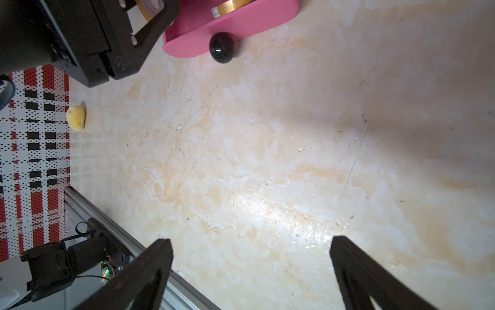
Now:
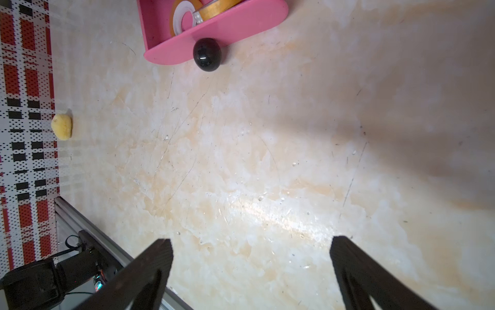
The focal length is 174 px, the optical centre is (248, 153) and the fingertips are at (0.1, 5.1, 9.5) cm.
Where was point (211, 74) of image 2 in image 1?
[224, 67]
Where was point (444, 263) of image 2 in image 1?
[436, 238]
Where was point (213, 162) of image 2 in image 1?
[223, 150]
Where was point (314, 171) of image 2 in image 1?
[318, 156]
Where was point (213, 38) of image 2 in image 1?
[228, 32]
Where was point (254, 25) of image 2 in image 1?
[266, 22]
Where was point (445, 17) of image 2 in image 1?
[439, 16]
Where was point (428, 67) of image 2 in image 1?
[425, 61]
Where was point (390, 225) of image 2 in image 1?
[388, 205]
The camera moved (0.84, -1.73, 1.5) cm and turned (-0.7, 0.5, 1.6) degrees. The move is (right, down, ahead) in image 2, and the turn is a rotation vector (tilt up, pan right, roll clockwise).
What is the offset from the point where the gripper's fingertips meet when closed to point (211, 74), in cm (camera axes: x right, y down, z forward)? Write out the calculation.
Same point in image 1: (224, 67)
Lens distortion: small
With the camera's turn undone = (224, 67) rotated by (0.7, -0.5, -1.6) degrees = (220, 65)
Shift in x = 220 − 211 = 9 px, too small to triangulate
Depth by eye ≈ 22.1 cm
Right of the camera ≈ -4.6 cm
Down from the camera ≈ -9.3 cm
From the fingertips = (right, down, depth) − fingertips = (-4.6, -9.3, 22.1) − (0.1, 5.1, 9.5) = (-4.7, -14.4, 12.6) cm
Between the fingers? no
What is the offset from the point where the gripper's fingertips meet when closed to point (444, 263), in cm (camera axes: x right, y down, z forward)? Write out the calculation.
Same point in image 1: (436, 238)
Lens distortion: small
With the camera's turn undone = (436, 238) rotated by (0.7, -0.5, -1.6) degrees = (434, 229)
Shift in y = 229 − 263 = -34 px
Pixels from centre = 229 − 153 = 76 px
Depth = (focal length × move down − pixels from centre × move ahead) ÷ shift = (174 × (-1.73) − 76 × 1.5) ÷ (-34) = (-301.02 − 114) ÷ (-34) = -415.02 ÷ (-34) = 12.2 cm
Right of the camera ≈ 13.9 cm
Down from the camera ≈ 7.3 cm
From the fingertips = (right, down, depth) − fingertips = (13.9, 7.3, 12.2) − (0.1, 5.1, 9.5) = (13.8, 2.2, 2.7) cm
Between the fingers? no
